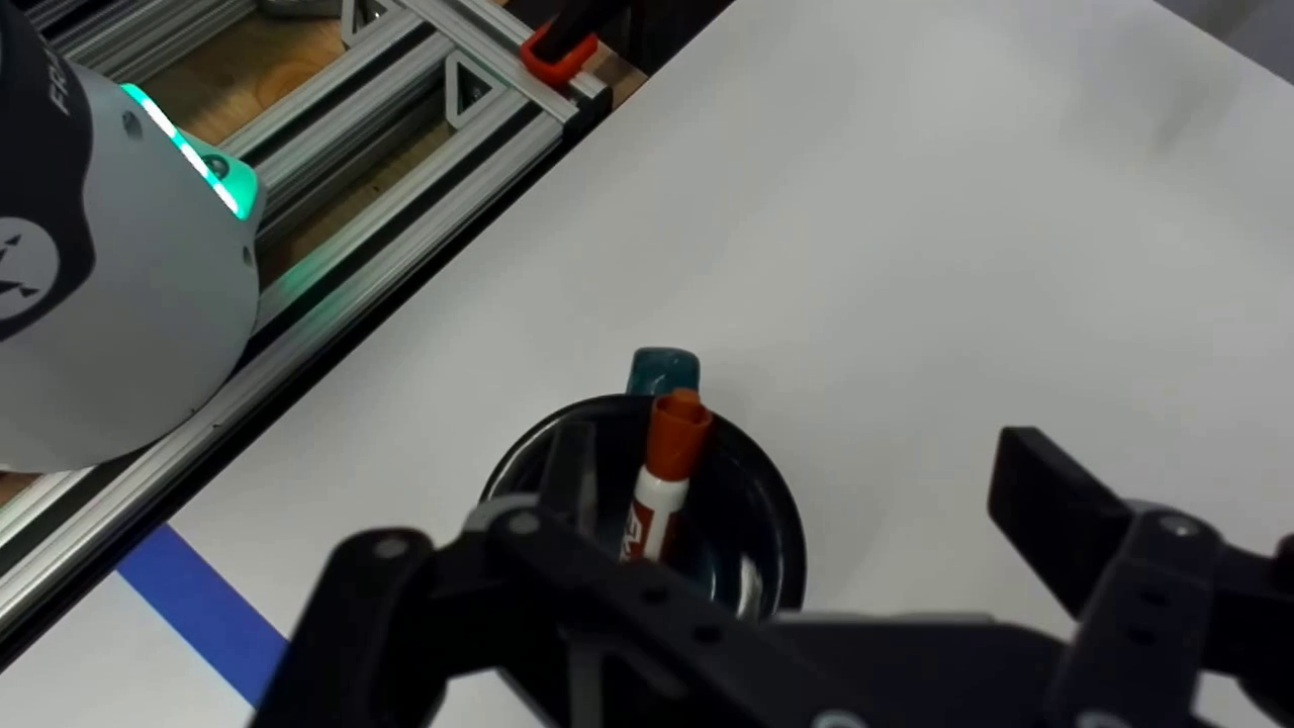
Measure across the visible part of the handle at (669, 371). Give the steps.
Actual size: about 2.5 cm
Edge pixels: (630, 371), (700, 371)
Apparent size = 700 - 630 = 70 px
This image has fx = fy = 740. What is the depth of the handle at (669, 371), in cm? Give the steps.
Distance from the camera = focal length * actual size / apparent size = 740 * 2.5 / 70 = 26.4 cm
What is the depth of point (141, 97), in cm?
27.1
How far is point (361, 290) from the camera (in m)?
0.342
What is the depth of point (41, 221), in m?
0.217
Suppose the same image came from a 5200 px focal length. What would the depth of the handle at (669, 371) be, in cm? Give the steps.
Distance from the camera = focal length * actual size / apparent size = 5200 * 2.5 / 70 = 185.7 cm
